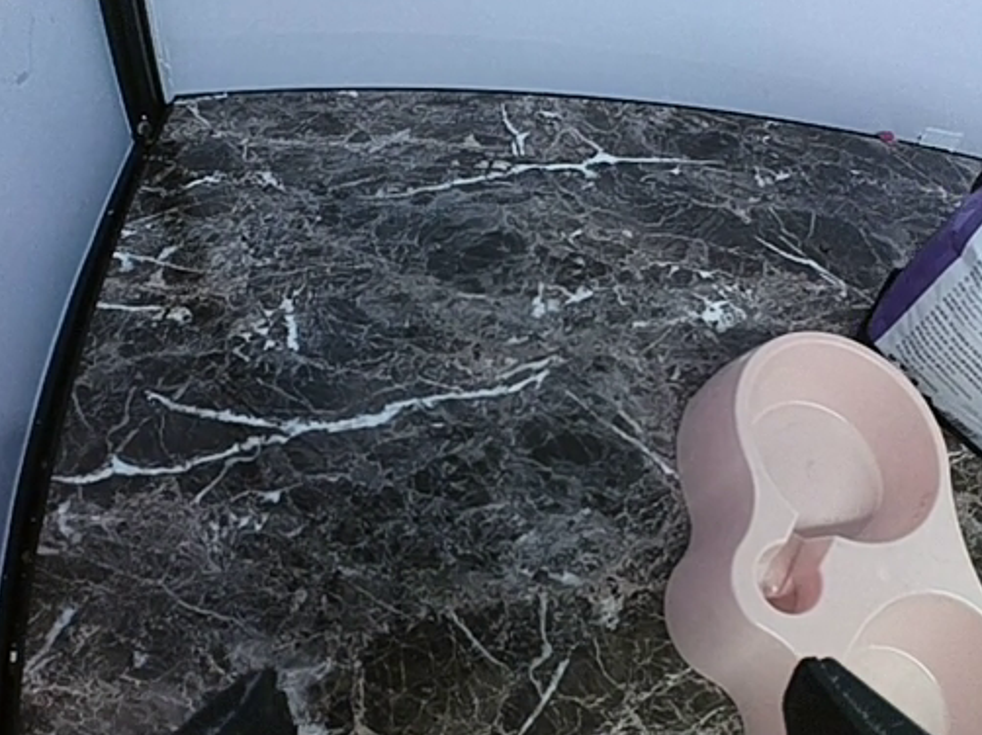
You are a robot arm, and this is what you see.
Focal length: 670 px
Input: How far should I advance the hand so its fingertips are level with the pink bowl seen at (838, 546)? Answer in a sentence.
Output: Along the tool axis, the pink bowl seen at (838, 546) sits beyond the tool tip by 16.1 cm.
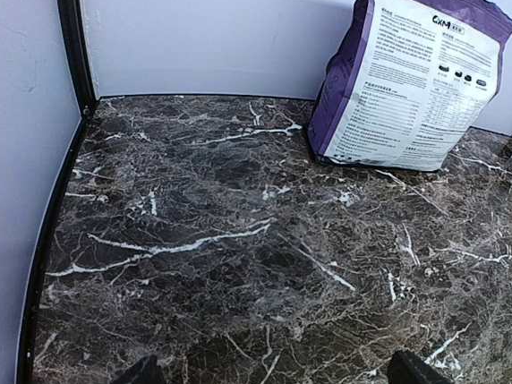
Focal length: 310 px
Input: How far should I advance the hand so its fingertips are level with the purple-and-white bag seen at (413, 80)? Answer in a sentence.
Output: Along the tool axis, the purple-and-white bag seen at (413, 80) sits beyond the tool tip by 32.1 cm.
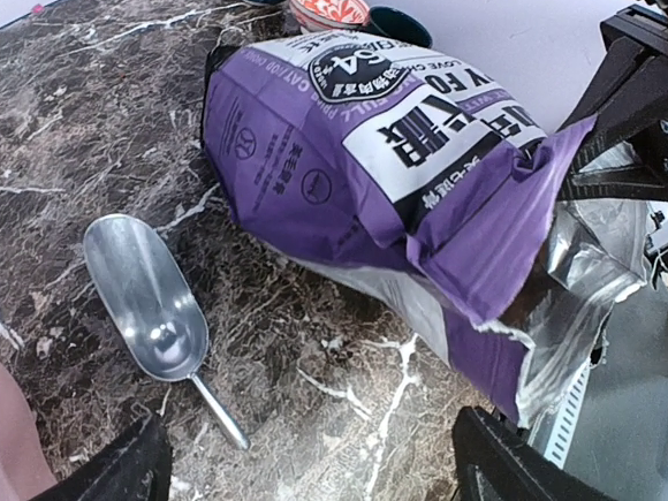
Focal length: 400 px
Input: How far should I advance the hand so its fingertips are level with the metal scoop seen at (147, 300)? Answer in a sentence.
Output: Along the tool axis, the metal scoop seen at (147, 300) sits beyond the tool tip by 13.3 cm.
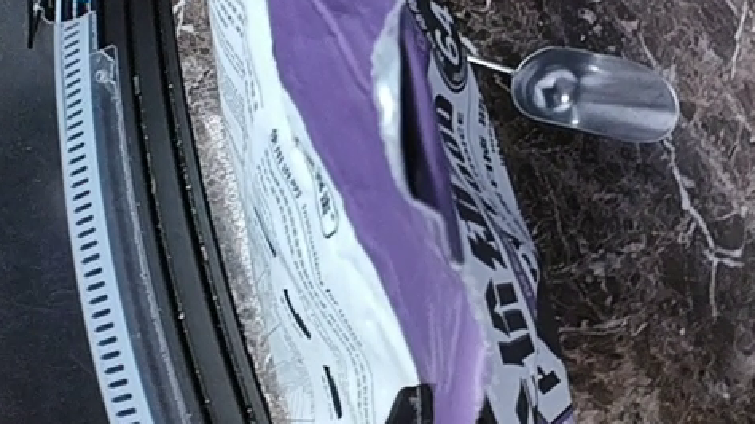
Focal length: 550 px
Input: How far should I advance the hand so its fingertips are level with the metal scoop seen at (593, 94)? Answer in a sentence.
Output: Along the tool axis, the metal scoop seen at (593, 94) sits beyond the tool tip by 26.4 cm.
